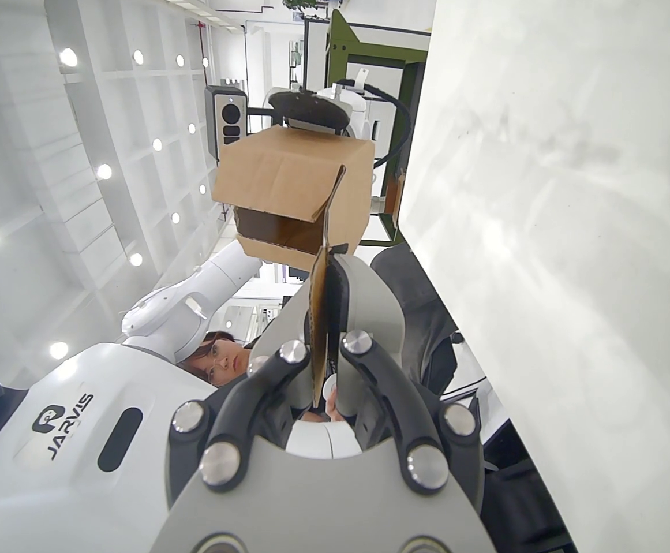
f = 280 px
Given the surface at 595,112 and the surface at 81,32, the farther one from the lens is the surface at 81,32.
Along the optical axis, the surface at 310,429 is offset behind the surface at 501,272 by 0.3 feet.
Measured from the camera, the surface at 94,200 is 13.2 feet away.
Along the camera's viewing axis, the surface at 92,100 is 12.3 feet out.
The surface at 171,150 lies at roughly 17.7 feet from the camera.
The surface at 171,150 lies at a distance from the surface at 595,112 of about 22.2 feet.
